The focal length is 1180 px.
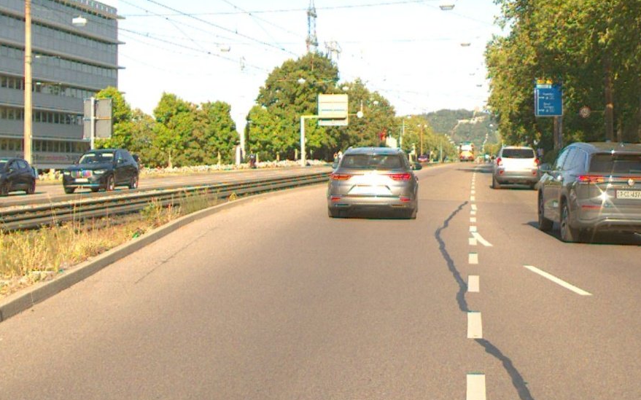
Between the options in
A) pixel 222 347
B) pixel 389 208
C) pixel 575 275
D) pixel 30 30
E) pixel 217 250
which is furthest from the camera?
pixel 30 30

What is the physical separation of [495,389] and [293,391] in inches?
50.1

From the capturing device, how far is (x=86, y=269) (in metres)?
13.0

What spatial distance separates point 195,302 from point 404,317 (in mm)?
2091

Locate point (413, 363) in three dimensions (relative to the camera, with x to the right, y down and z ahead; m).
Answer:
(0.66, 1.09, 8.27)

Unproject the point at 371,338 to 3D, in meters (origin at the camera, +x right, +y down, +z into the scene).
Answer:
(0.41, 1.05, 9.42)

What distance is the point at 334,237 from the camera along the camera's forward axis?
19.3m

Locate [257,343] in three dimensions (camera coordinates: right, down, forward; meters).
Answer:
(-0.48, 1.04, 9.10)

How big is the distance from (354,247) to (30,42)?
5996cm

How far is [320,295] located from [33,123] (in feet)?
213

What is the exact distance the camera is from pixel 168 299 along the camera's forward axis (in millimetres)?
11542

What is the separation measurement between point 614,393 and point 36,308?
551 cm

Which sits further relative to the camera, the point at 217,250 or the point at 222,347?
the point at 217,250

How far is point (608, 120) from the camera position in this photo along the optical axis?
69.5 metres

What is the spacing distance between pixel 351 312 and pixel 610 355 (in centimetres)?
273

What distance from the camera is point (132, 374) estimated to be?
7.88 m

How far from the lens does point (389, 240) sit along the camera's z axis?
61.7ft

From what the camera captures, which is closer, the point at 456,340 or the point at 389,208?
the point at 456,340

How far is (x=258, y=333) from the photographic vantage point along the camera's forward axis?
962 cm

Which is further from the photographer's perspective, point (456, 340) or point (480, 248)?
point (480, 248)

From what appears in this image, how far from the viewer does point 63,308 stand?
10872 millimetres

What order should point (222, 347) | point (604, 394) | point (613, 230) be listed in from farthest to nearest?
1. point (613, 230)
2. point (222, 347)
3. point (604, 394)

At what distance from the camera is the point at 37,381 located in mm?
7688
